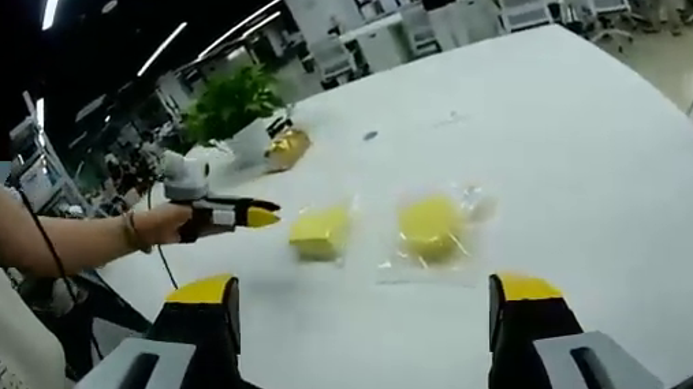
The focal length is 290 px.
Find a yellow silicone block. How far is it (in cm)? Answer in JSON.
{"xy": [320, 232], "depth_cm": 43.0}
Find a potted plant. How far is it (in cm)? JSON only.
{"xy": [234, 104], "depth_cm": 85.0}
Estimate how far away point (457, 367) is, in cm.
21.6
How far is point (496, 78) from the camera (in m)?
0.709
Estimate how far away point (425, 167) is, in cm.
52.7
